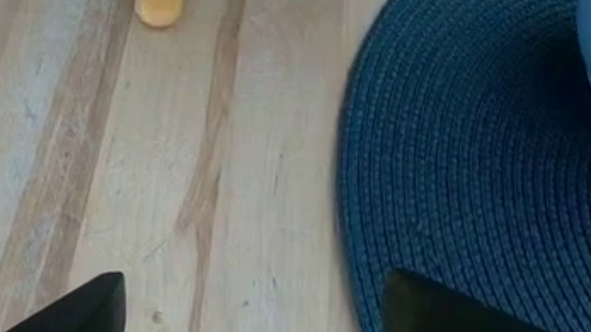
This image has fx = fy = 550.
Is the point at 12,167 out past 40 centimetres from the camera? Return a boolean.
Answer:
False
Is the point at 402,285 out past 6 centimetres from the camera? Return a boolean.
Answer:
True
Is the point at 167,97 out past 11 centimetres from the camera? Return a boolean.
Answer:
True
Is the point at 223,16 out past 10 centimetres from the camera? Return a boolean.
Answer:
True
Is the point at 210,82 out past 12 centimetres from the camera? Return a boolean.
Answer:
True
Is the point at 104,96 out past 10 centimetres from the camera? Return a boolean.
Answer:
True
